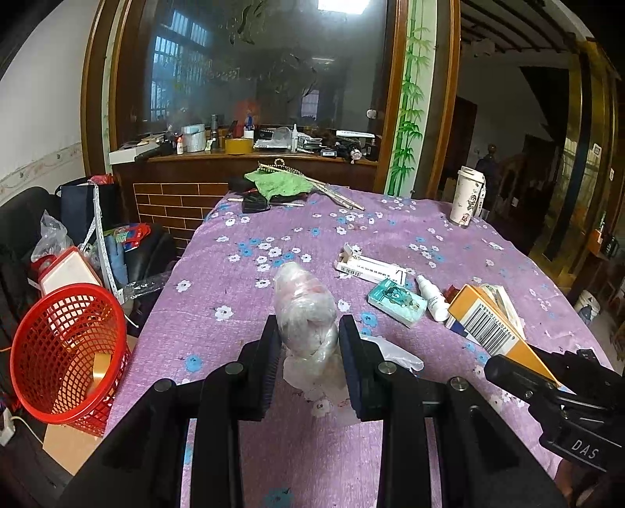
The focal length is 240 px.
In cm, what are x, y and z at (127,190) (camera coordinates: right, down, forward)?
(-88.7, -33.5, 87.6)

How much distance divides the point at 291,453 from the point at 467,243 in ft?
2.040

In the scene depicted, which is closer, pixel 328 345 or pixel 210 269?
pixel 328 345

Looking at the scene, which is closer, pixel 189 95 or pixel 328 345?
pixel 328 345

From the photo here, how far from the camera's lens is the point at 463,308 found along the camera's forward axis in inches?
5.45

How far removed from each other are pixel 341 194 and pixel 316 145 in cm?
28.9

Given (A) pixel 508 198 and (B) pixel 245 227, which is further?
(A) pixel 508 198

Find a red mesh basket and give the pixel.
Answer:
(62, 351)

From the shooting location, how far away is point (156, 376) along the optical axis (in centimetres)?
19.0

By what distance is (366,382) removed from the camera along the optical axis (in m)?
0.072

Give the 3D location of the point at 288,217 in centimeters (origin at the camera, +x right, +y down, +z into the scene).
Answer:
(-5.0, -9.6, 53.0)

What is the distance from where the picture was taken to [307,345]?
0.101 m

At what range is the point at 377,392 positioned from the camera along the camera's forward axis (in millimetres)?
69

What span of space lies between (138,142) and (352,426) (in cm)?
123.2

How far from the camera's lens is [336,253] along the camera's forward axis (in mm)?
432

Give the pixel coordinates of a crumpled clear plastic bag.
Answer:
[304,312]

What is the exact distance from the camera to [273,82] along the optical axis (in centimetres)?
79.2

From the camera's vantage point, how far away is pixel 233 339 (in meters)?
0.256

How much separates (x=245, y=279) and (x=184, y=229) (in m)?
0.786

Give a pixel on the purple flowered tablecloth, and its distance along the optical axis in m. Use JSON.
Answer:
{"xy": [273, 241], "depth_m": 0.446}
